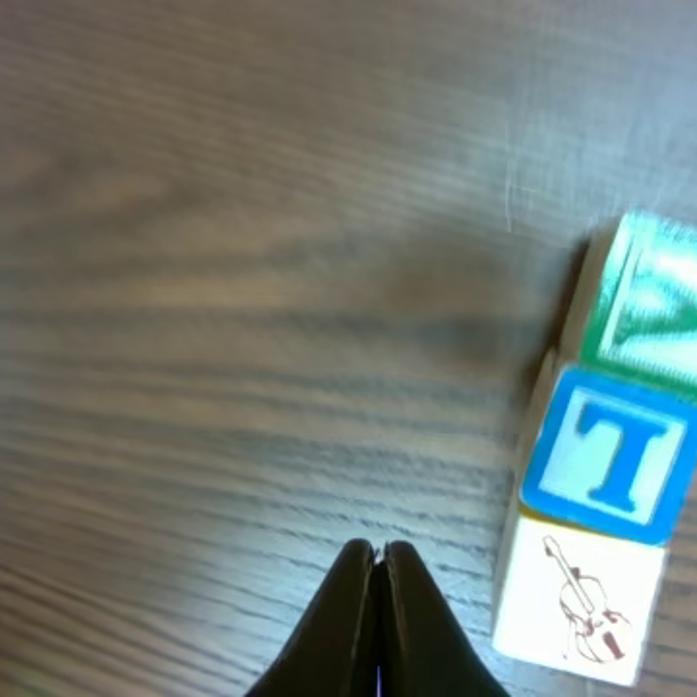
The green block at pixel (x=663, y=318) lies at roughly 11.8 cm from the camera.
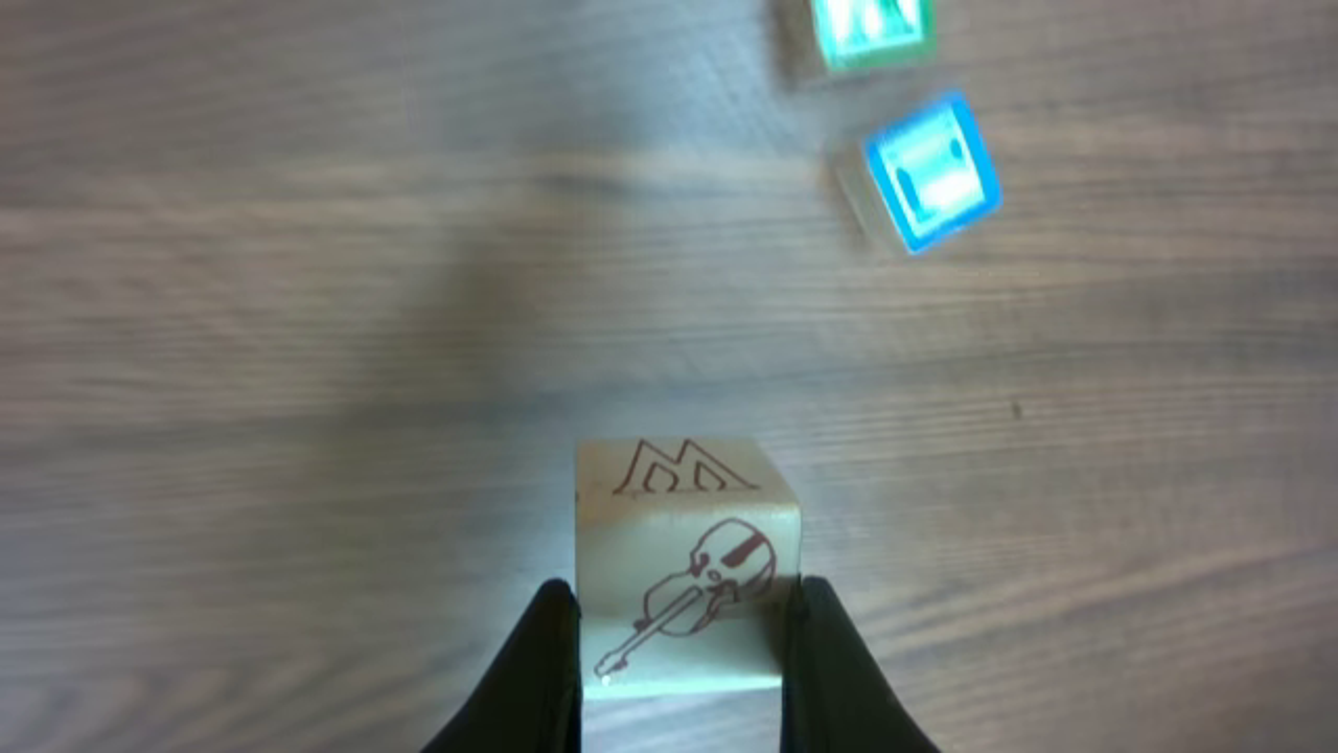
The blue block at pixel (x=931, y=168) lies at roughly 18.1 cm from the camera.
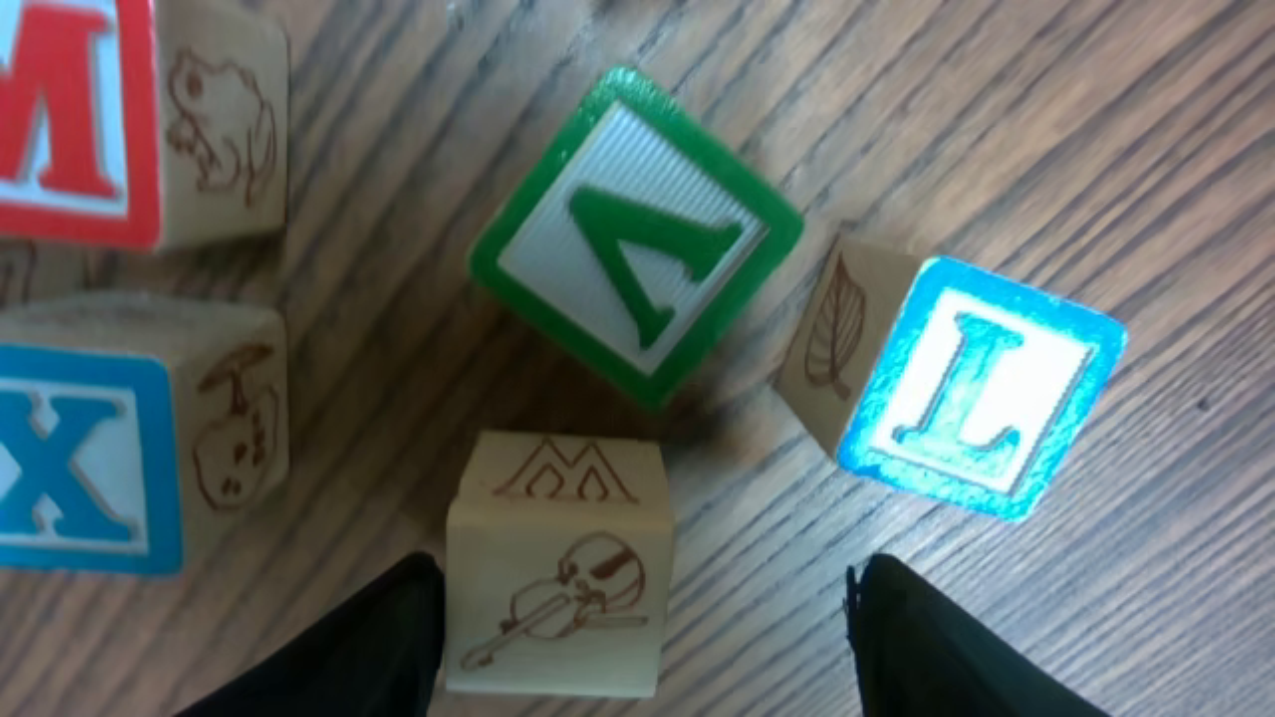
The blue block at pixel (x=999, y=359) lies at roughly 8.1 cm from the camera.
